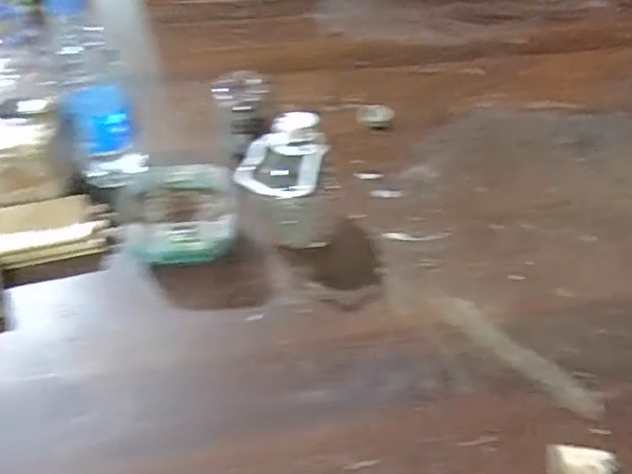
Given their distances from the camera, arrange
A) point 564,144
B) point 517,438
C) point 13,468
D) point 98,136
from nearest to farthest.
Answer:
1. point 13,468
2. point 517,438
3. point 98,136
4. point 564,144

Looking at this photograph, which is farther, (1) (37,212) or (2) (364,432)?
(1) (37,212)

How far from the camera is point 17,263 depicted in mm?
517

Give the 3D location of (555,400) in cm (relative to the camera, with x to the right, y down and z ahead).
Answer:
(20.8, 14.2, 50.6)

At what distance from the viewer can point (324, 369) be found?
0.512m

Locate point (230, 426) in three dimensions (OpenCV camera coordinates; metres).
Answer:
(-0.075, 0.166, 0.487)

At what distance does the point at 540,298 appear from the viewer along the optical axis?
577 millimetres

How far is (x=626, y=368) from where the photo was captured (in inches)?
20.63

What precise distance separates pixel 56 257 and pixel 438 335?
1.225 ft

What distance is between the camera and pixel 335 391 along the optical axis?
0.503m

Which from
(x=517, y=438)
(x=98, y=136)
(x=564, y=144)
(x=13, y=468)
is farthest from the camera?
(x=564, y=144)

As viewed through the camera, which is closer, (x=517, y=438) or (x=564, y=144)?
(x=517, y=438)

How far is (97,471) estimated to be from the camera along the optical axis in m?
0.443

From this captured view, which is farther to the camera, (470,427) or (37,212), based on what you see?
(37,212)

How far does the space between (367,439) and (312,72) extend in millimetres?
477

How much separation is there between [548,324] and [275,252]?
0.274 metres

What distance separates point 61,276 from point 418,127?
0.450 m

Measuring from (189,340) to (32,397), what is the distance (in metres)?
0.140

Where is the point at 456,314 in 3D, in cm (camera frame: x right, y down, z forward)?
(13.3, 7.5, 55.1)

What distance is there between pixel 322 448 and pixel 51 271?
11.93 inches

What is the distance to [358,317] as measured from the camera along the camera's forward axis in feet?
1.745

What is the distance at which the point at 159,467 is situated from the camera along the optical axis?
18.12 inches

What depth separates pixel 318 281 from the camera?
550mm
